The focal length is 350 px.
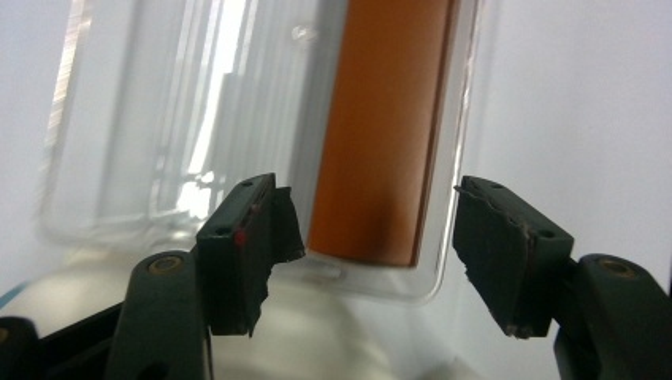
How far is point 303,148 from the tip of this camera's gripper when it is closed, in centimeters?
10.4

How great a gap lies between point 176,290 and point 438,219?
169 millimetres

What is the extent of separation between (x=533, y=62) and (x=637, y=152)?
0.082 m

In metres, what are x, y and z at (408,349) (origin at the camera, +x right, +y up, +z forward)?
(0.043, -0.095, 0.204)

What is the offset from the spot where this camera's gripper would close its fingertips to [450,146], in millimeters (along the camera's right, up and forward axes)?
(59, 28, 95)

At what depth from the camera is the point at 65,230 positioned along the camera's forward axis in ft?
0.691

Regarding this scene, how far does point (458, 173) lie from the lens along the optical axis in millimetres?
206

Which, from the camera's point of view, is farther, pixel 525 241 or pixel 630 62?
pixel 630 62

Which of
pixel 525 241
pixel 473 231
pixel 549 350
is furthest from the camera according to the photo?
pixel 549 350

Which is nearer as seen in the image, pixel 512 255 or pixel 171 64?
pixel 512 255

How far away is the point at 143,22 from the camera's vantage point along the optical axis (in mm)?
212

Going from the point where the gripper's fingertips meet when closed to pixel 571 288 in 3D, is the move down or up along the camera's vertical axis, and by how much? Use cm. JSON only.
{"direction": "down", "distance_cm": 1.8}

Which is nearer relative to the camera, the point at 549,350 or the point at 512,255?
the point at 512,255

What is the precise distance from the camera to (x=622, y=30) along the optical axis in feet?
0.674

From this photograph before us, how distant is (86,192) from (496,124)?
0.833 ft

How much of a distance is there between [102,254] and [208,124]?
91 millimetres

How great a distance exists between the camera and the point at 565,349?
6.6cm

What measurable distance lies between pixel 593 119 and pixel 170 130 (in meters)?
0.256

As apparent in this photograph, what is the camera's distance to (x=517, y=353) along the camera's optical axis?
20.2cm

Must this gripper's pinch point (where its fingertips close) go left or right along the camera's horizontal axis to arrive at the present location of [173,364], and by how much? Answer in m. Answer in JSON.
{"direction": "left", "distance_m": 0.033}

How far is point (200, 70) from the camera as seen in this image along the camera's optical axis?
210mm

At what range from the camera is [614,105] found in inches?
8.06

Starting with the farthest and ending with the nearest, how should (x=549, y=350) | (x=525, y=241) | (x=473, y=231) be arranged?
(x=549, y=350)
(x=473, y=231)
(x=525, y=241)

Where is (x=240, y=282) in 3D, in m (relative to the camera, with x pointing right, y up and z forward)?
(-0.021, -0.020, 0.074)

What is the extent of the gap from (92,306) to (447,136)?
7.62 inches

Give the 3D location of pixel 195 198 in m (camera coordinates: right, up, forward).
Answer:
(-0.085, -0.005, 0.209)

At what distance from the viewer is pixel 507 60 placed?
0.207m
